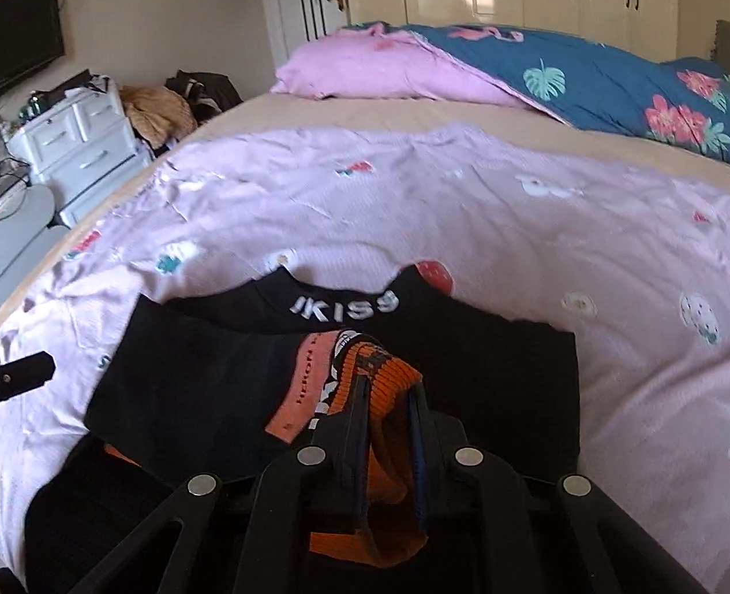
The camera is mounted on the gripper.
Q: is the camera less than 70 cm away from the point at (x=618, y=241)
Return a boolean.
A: True
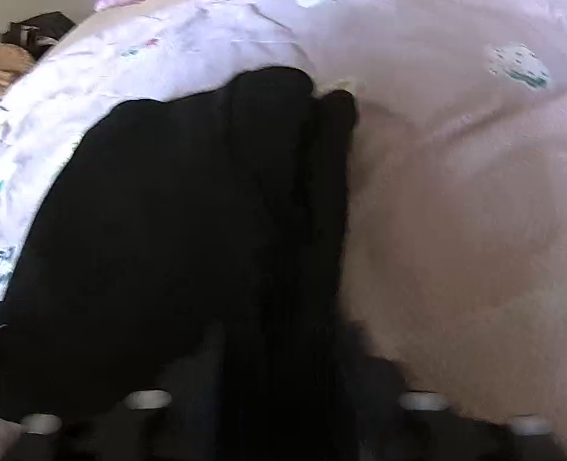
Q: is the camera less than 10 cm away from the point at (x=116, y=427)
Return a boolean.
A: True
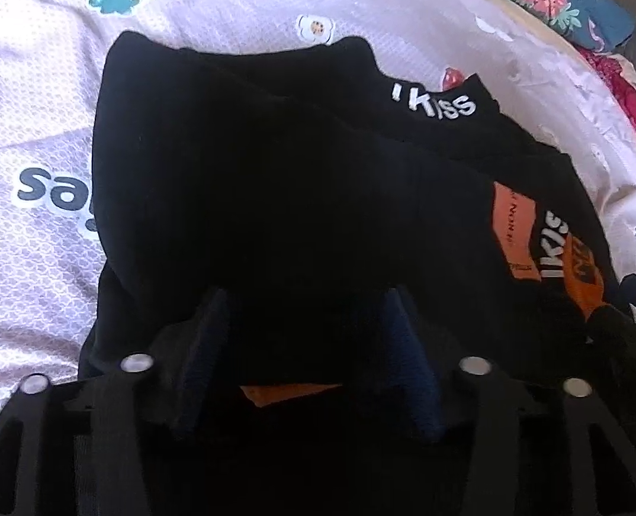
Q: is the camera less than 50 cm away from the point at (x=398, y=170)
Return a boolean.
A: True
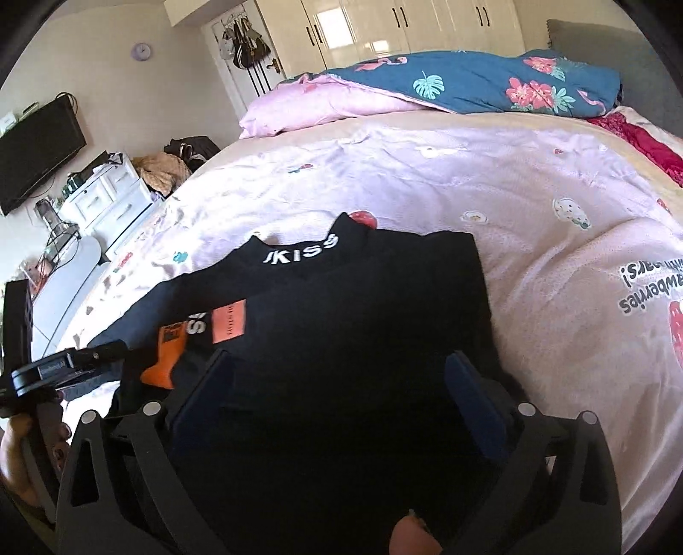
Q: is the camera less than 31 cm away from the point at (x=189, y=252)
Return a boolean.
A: False
